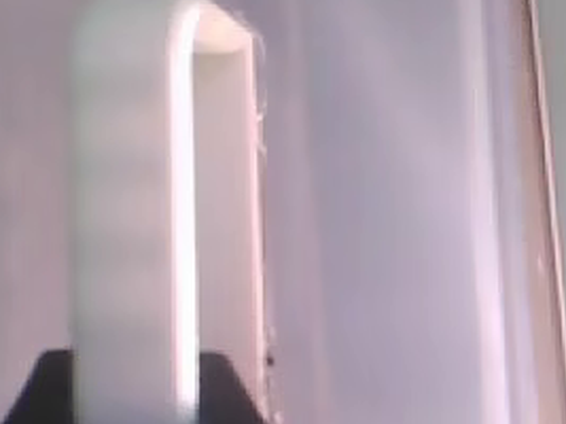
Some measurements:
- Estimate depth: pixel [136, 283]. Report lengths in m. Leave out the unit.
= 0.098
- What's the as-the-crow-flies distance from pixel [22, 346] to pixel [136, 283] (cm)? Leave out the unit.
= 17.3
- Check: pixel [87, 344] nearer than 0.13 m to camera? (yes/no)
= Yes.
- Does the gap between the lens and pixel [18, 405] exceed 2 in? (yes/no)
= Yes.
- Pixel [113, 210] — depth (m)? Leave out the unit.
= 0.099
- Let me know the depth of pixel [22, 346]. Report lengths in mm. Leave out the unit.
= 261
